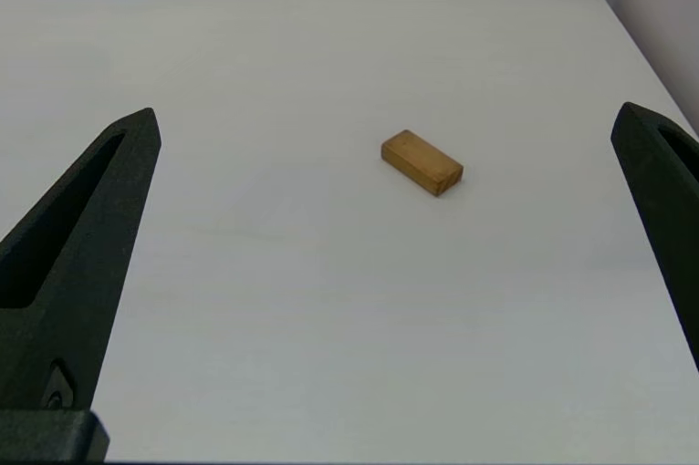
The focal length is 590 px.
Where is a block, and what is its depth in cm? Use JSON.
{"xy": [415, 158], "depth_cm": 43.8}
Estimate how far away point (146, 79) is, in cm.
54.7
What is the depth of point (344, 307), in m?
0.353
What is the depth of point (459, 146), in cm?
46.9
